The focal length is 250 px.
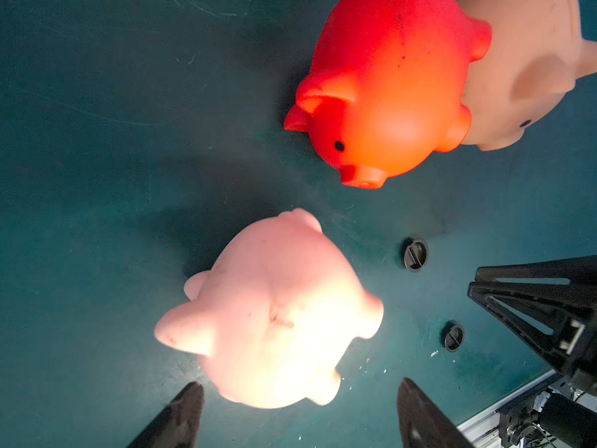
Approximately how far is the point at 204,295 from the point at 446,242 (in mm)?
288

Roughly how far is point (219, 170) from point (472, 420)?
0.482 m

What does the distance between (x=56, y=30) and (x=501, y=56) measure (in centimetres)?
28.9

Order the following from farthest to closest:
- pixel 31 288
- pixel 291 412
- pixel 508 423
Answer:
pixel 508 423 → pixel 291 412 → pixel 31 288

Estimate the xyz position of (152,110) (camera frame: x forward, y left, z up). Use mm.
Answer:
(179, 104, 75)

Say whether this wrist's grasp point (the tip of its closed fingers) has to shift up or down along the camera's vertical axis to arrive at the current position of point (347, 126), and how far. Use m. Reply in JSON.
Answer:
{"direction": "up", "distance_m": 0.108}

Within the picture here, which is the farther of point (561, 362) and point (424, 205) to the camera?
point (424, 205)

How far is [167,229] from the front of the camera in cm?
19.1

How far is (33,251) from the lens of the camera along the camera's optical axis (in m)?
0.164

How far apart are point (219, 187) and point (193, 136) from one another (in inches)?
1.54

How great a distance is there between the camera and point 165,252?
19.2cm

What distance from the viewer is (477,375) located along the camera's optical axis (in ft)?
1.178

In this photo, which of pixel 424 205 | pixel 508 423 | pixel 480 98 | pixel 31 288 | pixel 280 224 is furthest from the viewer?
pixel 508 423

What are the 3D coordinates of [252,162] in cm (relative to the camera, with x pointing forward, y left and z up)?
(20.8, 3.8, 4.7)

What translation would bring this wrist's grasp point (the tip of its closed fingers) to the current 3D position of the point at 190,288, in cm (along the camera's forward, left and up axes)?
(5.5, 6.5, 1.7)

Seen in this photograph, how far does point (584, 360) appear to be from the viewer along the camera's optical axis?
0.552 feet

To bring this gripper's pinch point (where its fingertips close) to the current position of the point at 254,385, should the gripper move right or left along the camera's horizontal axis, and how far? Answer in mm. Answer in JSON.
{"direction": "left", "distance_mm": 21}

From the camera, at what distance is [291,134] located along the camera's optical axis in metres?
0.217

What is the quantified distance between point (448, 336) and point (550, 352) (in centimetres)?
13.9

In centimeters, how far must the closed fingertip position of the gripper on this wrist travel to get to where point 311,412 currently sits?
21.3

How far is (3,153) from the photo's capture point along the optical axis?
15.4 cm

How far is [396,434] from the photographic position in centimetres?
31.1

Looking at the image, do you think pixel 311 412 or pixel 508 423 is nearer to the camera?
pixel 311 412

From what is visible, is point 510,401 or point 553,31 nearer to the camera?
point 553,31

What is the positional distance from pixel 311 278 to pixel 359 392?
0.772 feet

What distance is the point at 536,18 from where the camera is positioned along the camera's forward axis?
166 millimetres

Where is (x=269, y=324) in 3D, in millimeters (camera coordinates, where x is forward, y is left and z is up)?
(112, 13, -43)
